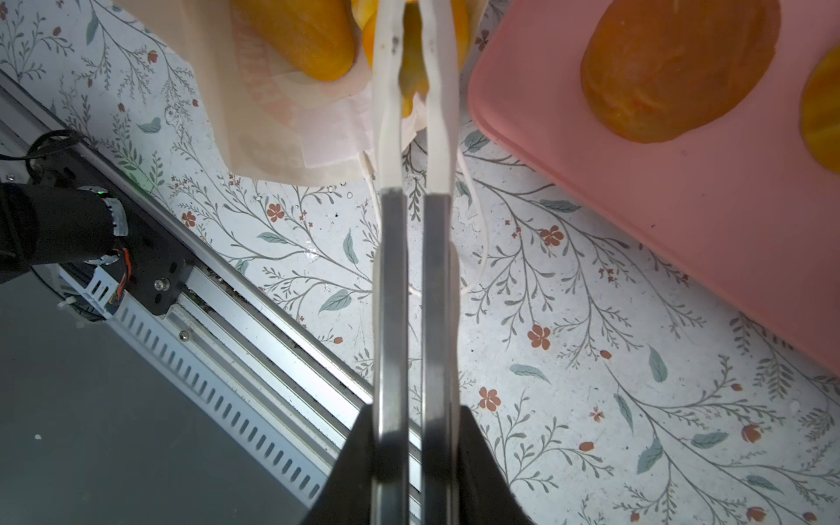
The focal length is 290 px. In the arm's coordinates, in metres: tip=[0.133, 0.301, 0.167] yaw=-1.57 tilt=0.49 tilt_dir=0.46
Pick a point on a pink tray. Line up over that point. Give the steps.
Pink tray: at (727, 197)
Where the gripper would land: (414, 423)
Gap right in the image: about 0.183 m
Gap up in the image: about 0.083 m
Image right, in the arm's axes = (cos(yaw), sin(yaw)) = (cos(-1.57), sin(-1.57)) = (0.001, -1.000)
Image up, in the arm's axes = (-sin(yaw), cos(yaw)) = (1.000, 0.001)
Move = gap right * image right + gap up * image up = 0.183 * (0.001, -1.000) + 0.083 * (1.000, 0.001) = (0.083, -0.183) m
Goal = tip + move = (0.133, 0.301) + (0.083, -0.183) = (0.216, 0.118) m
Length of the move = sqrt(0.083^2 + (-0.183)^2) = 0.201 m
Lined up to begin with (within 0.02 m)? 0.201 >= 0.02, so no
